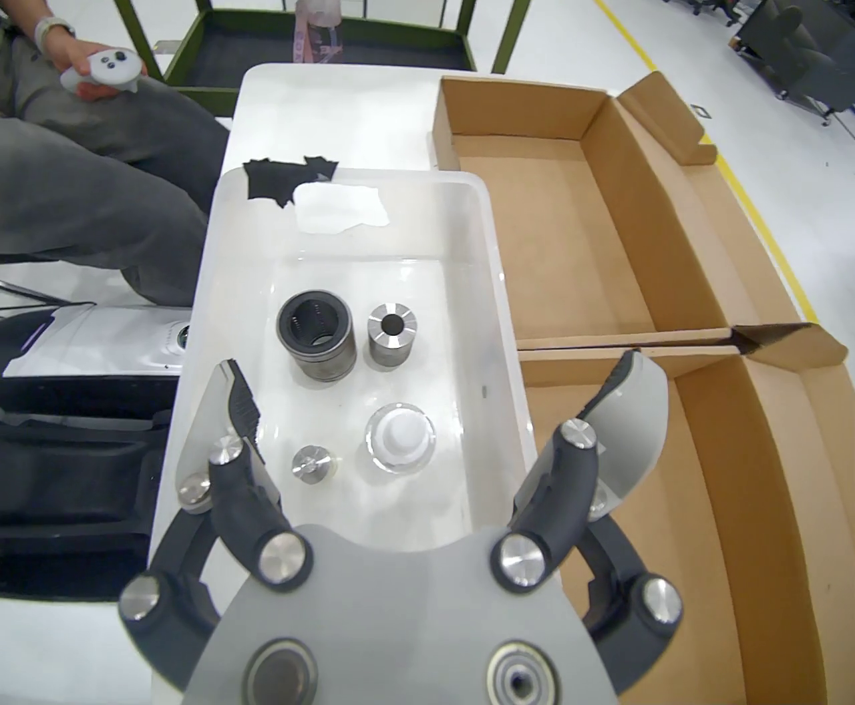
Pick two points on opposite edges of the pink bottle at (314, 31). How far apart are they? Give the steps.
Real span ~ 9.4 cm
Edges: (294, 31), (339, 31)
Apparent span = 339 - 294 = 45 px
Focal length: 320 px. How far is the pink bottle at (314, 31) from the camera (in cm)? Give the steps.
Distance from the camera = focal length * real span / apparent span = 320 * 9.4 / 45 = 66.8 cm
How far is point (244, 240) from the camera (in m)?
0.269
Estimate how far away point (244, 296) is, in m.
0.280
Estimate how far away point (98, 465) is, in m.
0.482
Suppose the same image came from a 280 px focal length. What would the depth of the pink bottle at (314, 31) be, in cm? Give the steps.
Distance from the camera = focal length * real span / apparent span = 280 * 9.4 / 45 = 58.5 cm
